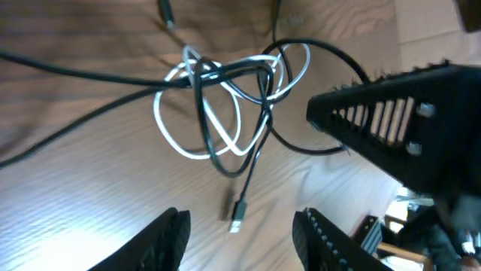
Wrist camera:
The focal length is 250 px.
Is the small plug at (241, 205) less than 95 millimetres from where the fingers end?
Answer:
No
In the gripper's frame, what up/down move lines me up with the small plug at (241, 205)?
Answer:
124 millimetres down
